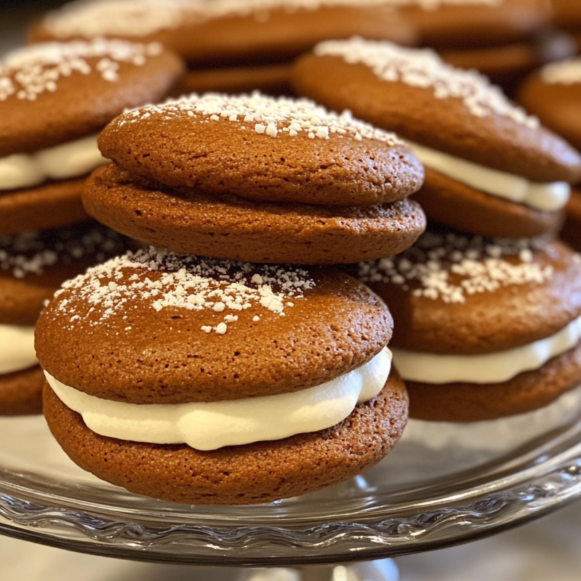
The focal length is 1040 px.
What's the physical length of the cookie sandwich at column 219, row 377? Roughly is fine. It measures roughly 3 inches.
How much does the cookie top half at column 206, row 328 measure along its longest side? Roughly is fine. About 3 inches.
